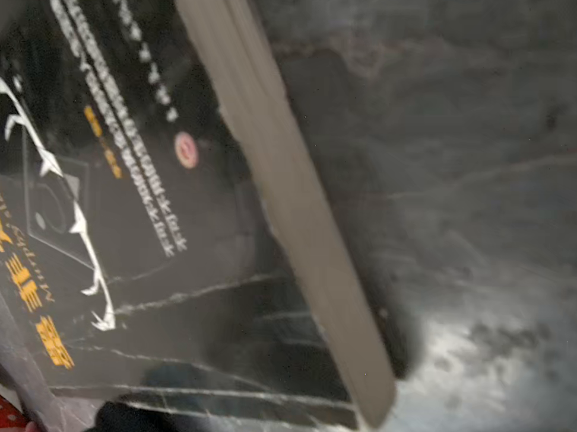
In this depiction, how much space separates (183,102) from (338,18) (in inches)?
1.17

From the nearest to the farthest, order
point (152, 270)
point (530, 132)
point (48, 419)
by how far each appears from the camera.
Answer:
point (530, 132) → point (152, 270) → point (48, 419)

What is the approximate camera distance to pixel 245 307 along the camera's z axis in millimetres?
84

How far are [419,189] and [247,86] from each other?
35 millimetres

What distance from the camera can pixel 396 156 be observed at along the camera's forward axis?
0.236 feet

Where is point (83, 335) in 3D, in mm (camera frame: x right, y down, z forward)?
(-79, 43, 141)

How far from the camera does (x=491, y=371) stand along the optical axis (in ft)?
0.239

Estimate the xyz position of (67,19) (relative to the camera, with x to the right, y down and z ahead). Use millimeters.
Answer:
(-49, -41, 88)

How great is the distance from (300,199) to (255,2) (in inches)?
1.40

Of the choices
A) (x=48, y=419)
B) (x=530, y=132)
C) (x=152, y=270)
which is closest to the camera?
(x=530, y=132)

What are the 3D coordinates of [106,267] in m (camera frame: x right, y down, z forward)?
(-0.055, 0.015, 0.112)

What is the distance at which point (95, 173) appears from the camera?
99mm

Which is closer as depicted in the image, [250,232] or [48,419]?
[250,232]

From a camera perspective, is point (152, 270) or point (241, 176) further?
point (152, 270)

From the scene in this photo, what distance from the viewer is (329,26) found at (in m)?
0.072

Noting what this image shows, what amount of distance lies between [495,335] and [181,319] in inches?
2.72

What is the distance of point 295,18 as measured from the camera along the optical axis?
75 mm

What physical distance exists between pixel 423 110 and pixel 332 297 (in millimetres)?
34

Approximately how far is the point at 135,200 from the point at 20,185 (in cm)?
6.7

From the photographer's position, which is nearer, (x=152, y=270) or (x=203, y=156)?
(x=203, y=156)

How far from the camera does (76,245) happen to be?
11.9 cm

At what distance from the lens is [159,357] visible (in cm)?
11.2

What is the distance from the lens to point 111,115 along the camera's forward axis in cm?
8.8
